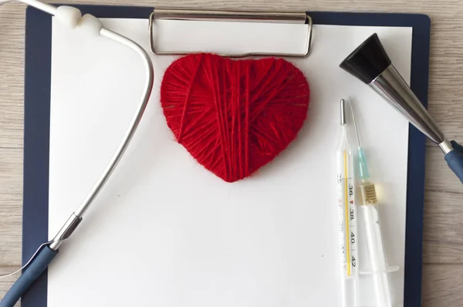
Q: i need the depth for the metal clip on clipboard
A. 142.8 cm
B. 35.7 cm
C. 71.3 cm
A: B
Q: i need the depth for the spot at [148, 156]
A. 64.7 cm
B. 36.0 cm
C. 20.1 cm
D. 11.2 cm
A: B
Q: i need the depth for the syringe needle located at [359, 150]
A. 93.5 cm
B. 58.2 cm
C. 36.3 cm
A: C
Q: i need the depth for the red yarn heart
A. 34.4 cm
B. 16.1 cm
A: A
